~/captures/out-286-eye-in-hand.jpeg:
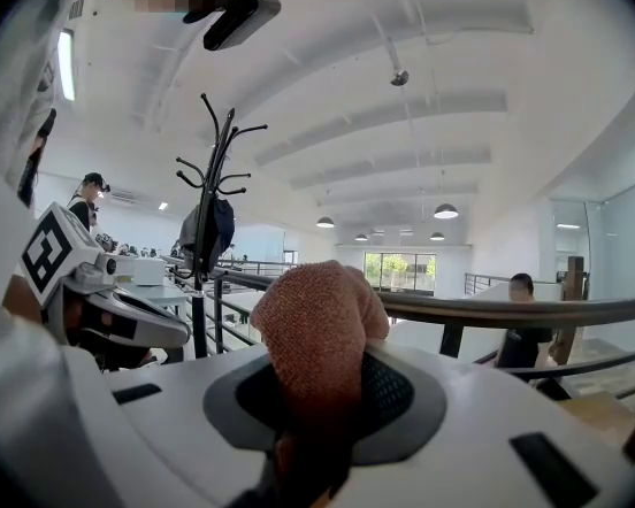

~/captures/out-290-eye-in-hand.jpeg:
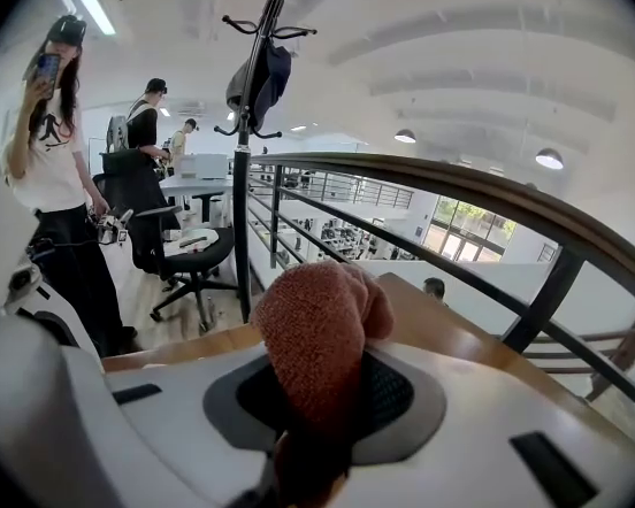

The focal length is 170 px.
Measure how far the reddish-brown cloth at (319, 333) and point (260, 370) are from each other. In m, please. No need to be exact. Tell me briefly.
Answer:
The real-world distance between the reddish-brown cloth at (319, 333) and point (260, 370) is approximately 0.03 m.
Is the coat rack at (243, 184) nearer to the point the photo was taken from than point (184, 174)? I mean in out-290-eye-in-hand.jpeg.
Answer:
Yep
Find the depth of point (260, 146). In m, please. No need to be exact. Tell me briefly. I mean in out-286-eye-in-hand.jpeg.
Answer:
Measured from the camera, point (260, 146) is 3.95 m away.
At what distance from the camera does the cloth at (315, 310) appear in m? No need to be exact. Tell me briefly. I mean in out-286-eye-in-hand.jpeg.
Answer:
The range from the camera to the cloth at (315, 310) is 0.07 m.
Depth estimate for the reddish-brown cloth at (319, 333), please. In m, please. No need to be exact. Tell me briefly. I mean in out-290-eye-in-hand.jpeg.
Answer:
Looking through the camera, the reddish-brown cloth at (319, 333) is about 0.07 m away.
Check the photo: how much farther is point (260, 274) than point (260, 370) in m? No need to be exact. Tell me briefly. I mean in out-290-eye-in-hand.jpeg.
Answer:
Point (260, 274) is farther from the camera than point (260, 370) by 1.41 m.
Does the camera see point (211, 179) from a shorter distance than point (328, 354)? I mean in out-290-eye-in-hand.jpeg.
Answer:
Nope
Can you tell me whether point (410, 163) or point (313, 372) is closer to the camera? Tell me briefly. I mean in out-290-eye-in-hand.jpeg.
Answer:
Comparing point (410, 163) and point (313, 372), the smaller distance from the camera belongs to point (313, 372).
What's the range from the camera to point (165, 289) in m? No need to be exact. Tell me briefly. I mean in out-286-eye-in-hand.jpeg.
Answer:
Measured from the camera, point (165, 289) is 1.41 m away.
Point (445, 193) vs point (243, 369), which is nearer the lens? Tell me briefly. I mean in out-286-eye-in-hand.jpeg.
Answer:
Between point (445, 193) and point (243, 369), the lens is nearest to point (243, 369).
